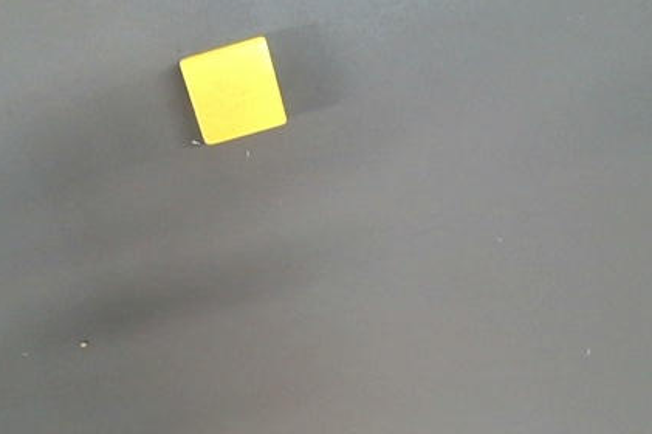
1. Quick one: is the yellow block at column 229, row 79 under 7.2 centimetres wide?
yes
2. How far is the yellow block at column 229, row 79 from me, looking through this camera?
Depth: 34 centimetres.
